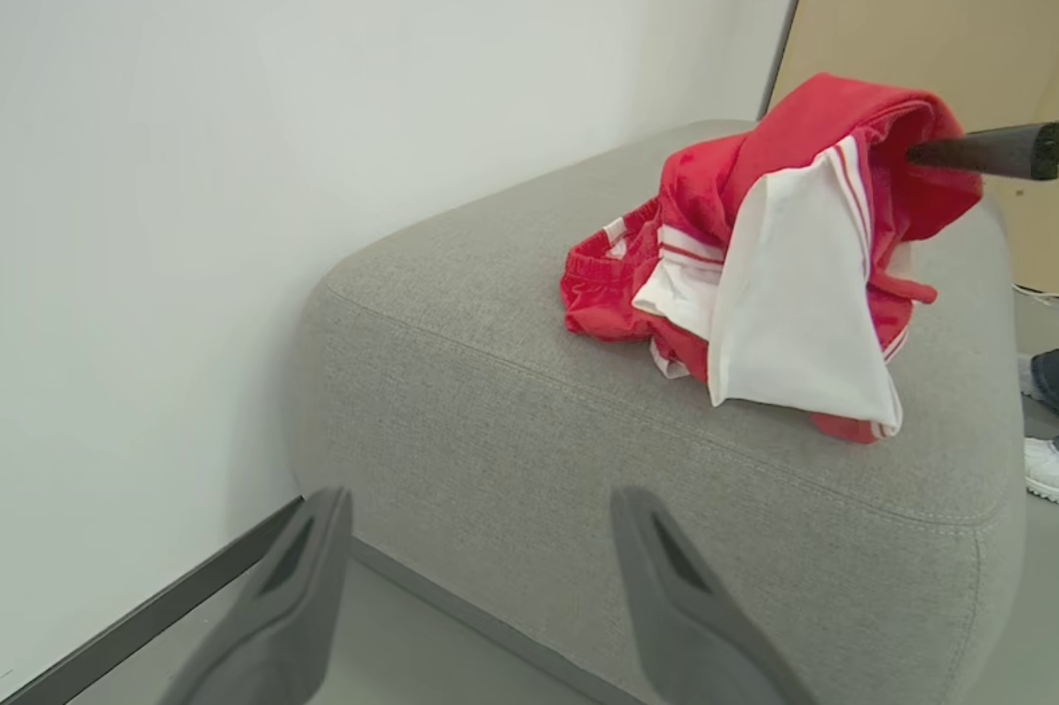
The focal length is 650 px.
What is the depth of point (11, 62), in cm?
33.9
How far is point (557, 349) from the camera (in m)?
0.435
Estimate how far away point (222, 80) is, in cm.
44.6
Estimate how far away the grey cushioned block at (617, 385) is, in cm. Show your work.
Actual size ≈ 49.9 cm
Edge pixels: (324, 281), (1022, 529)
Size in pixels = √((1022 − 324)² + (529 − 281)²) = 741 px
Depth = focal length × actual size / size in pixels = 650 × 49.9 / 741 = 43.8 cm
